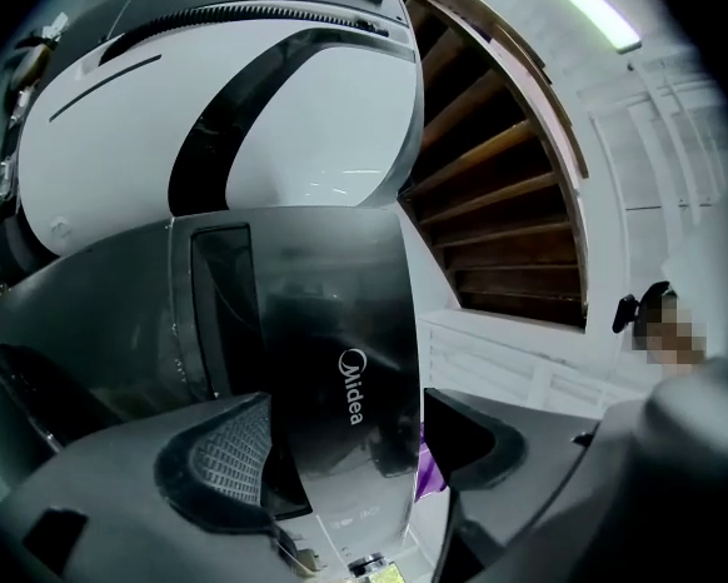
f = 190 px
Query: So how far away from us is the spot at (482, 253) in this picture? Use a full sentence.
Result: In camera coordinates, the spot at (482, 253) has a depth of 144.4 cm.
Query: Let me know whether the spot at (423, 332) is farther from the camera than 400 cm. Return a boolean.
Result: False
Query: Could you check if the drawer at (349, 353) is closer to the camera than 20 cm? Return a boolean.
Result: True
Query: Estimate the depth separation of the spot at (427, 253) relative to the spot at (254, 194). Use a full sentence.
Result: In this image, the spot at (427, 253) is behind the spot at (254, 194) by roughly 152.5 cm.
